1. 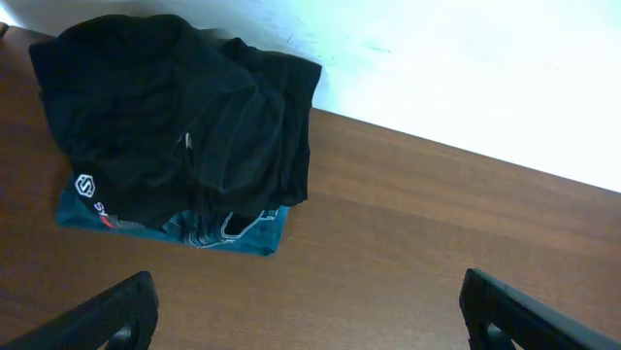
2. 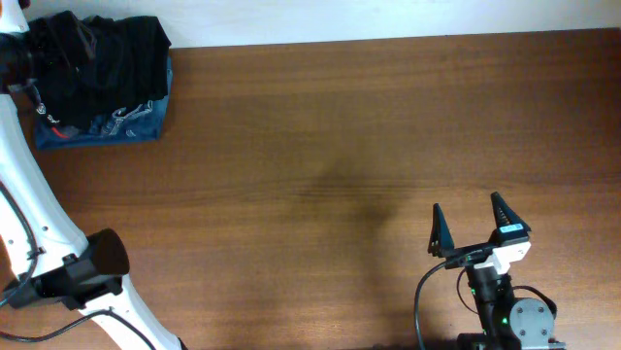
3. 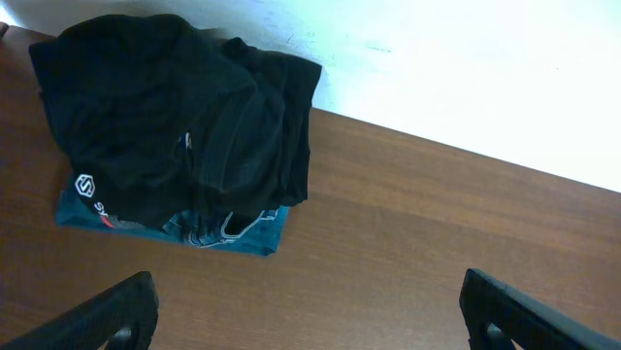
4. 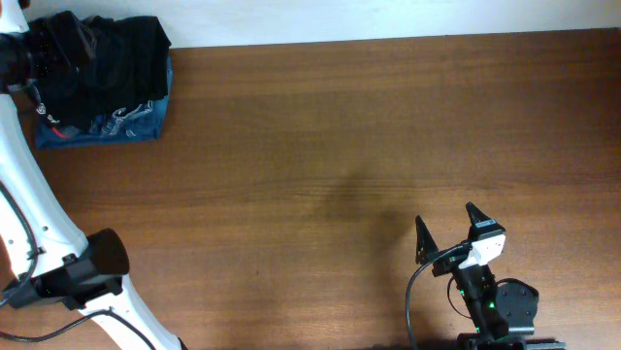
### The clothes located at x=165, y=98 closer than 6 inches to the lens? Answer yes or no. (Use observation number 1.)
no

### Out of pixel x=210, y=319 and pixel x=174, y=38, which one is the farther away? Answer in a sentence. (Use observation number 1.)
Pixel x=210, y=319 sits farther back.

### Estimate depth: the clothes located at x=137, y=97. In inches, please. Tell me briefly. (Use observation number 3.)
About 11.2 inches from the camera.

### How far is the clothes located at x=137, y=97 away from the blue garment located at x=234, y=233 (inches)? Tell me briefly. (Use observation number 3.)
Around 6.8 inches, point to point.

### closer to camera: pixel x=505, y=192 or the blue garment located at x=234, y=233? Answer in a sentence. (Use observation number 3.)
That's the blue garment located at x=234, y=233.

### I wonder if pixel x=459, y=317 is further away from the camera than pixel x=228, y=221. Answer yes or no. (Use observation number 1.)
yes

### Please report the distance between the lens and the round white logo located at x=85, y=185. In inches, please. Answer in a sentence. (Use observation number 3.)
It's about 12.3 inches away.

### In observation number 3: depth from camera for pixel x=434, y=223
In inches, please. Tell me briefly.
Somewhere near 21.1 inches.

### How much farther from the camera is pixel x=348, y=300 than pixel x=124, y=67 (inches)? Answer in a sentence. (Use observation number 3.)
It's 6.9 inches farther away.

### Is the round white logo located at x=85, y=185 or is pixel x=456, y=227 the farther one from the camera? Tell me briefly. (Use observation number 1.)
Farther: pixel x=456, y=227

